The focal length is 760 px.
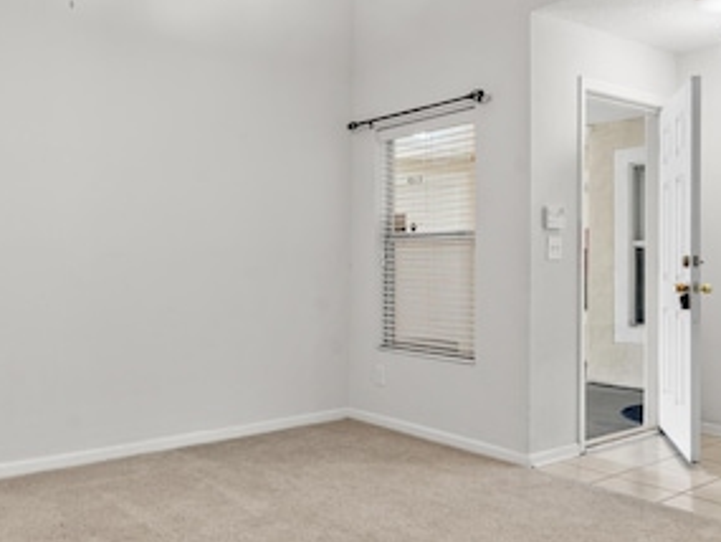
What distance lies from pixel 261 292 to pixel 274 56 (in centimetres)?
150

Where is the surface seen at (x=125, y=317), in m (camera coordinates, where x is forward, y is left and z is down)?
(4.17, 1.32, 0.26)

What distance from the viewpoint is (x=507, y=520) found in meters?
3.29

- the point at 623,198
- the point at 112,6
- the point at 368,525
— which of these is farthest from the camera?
the point at 623,198

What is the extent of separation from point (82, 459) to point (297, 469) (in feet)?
3.76

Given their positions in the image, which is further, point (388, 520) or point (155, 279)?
point (155, 279)

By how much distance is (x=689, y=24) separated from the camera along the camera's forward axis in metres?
4.49

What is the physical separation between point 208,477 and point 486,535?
1456 mm

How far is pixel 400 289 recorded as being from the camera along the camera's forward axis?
506cm

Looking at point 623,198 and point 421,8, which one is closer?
point 421,8

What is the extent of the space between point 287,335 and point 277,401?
0.42m

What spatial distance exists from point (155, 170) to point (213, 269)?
689mm

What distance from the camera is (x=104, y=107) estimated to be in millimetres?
4071

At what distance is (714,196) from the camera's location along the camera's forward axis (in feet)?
16.6

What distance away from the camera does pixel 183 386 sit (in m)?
4.43

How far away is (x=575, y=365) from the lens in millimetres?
4439

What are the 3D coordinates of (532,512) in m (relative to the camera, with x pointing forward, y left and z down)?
(3.40, -0.74, 1.05)

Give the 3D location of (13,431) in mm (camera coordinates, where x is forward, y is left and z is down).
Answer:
(3763, 1758, 811)

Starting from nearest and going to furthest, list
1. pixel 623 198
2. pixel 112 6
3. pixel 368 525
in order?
1. pixel 368 525
2. pixel 112 6
3. pixel 623 198

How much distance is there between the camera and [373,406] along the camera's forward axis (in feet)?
16.8

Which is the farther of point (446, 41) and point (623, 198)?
point (623, 198)

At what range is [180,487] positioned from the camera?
3.64 meters

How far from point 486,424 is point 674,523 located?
4.10 ft
